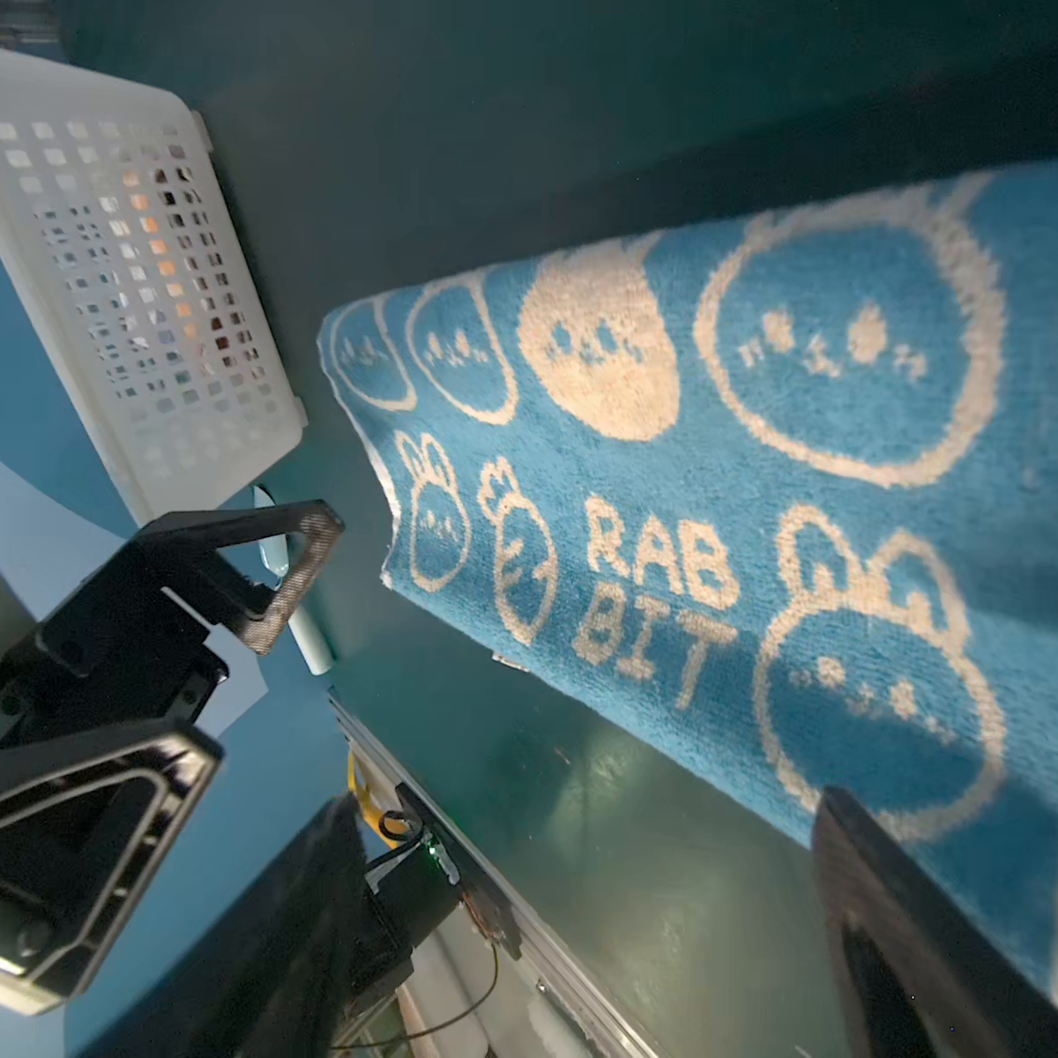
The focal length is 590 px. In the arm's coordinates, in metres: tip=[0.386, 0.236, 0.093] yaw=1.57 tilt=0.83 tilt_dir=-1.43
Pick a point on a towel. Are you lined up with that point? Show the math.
Towel: pixel (801, 472)
Spot straight below the gripper: (784, 619)
Error right in the image ≈ -0.002 m
Error up in the image ≈ 0.036 m
Image right, in the arm's axes = (cos(yaw), sin(yaw)) = (cos(1.57), sin(1.57)) = (0.001, 1.000)
Image up, in the arm's axes = (-sin(yaw), cos(yaw)) = (-1.000, 0.001)
Move = error right × image right + error up × image up = -0.002 × (0.001, 1.000) + 0.036 × (-1.000, 0.001) = (-0.036, -0.002) m
Goal = tip + move = (0.386, 0.236) + (-0.036, -0.002) = (0.350, 0.234) m
Length of the move = √((-0.036)² + (-0.002)²) = 0.036 m
Lined up (within 0.02 m)? 0.036 ≥ 0.02, so no
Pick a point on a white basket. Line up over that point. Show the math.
White basket: pixel (78, 148)
Spot straight below the gripper: (784, 619)
Error right in the image ≈ -0.357 m
Error up in the image ≈ 0.068 m
Image right, in the arm's axes = (cos(yaw), sin(yaw)) = (cos(1.57), sin(1.57)) = (0.001, 1.000)
Image up, in the arm's axes = (-sin(yaw), cos(yaw)) = (-1.000, 0.001)
Move = error right × image right + error up × image up = -0.357 × (0.001, 1.000) + 0.068 × (-1.000, 0.001) = (-0.068, -0.357) m
Goal = tip + move = (0.386, 0.236) + (-0.068, -0.357) = (0.318, -0.121) m
Length of the move = √((-0.068)² + (-0.357)²) = 0.363 m
Lined up to begin with (within 0.02 m)? 0.363 ≥ 0.02, so no
